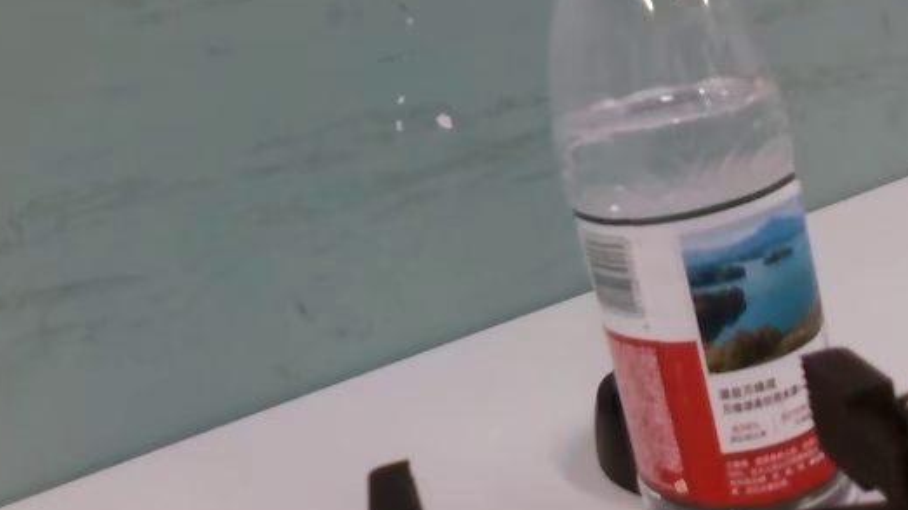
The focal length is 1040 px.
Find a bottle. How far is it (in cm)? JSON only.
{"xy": [686, 185], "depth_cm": 27.8}
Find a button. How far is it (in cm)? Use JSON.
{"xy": [611, 429], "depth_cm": 39.9}
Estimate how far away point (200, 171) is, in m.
0.543
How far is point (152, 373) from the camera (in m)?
0.552
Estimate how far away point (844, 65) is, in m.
0.652
